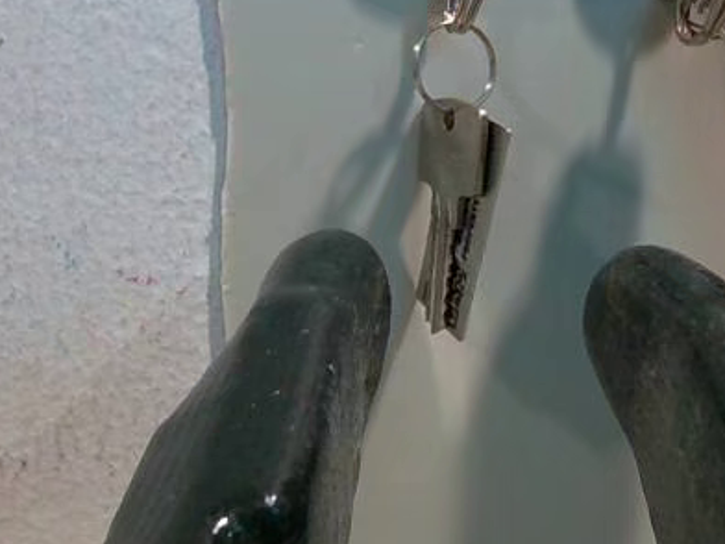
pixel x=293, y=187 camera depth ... 0.171 m
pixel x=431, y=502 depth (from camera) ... 0.206 m
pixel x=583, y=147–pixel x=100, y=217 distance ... 0.114 m
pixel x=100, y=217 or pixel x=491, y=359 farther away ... pixel x=491, y=359
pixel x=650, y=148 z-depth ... 0.189 m
